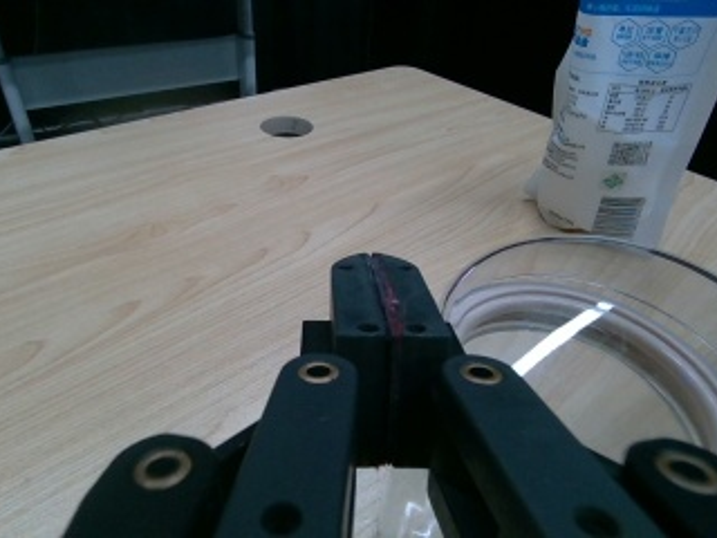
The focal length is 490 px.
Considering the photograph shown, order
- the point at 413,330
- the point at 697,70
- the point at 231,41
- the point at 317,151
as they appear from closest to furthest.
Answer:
the point at 413,330
the point at 697,70
the point at 317,151
the point at 231,41

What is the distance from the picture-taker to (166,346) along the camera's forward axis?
0.774 feet

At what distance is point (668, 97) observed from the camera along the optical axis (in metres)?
0.27

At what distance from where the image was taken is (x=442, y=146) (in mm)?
450

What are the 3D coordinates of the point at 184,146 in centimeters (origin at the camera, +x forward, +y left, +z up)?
(40.3, 14.8, 10.4)

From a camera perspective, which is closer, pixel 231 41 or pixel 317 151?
pixel 317 151

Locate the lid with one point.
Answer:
(619, 337)

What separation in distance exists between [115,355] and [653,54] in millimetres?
313

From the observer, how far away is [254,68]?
164.7cm

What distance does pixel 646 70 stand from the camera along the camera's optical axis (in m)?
0.27

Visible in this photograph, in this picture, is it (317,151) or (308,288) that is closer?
(308,288)

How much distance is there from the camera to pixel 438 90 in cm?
56.7

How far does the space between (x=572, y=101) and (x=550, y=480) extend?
288 mm

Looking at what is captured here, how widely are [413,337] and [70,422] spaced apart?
0.18 meters

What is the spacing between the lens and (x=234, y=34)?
1.57m

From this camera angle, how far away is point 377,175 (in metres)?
0.39

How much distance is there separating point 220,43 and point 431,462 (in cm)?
172.4

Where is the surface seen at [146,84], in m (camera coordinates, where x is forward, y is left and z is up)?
(1.481, 0.668, 0.582)
